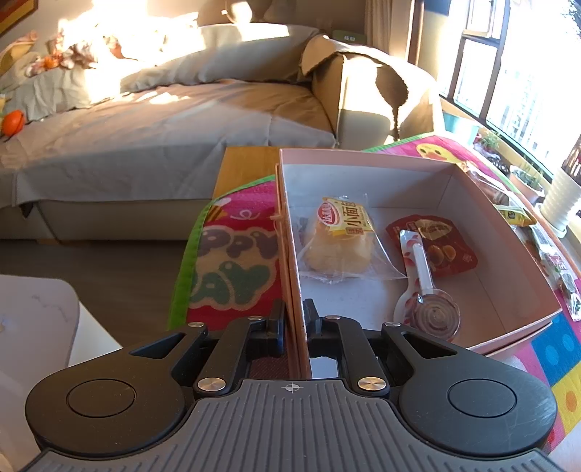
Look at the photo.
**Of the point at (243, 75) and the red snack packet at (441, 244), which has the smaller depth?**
red snack packet at (441, 244)

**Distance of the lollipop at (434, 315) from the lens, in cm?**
17.2

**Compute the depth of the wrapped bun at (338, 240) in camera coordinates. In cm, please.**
19.6

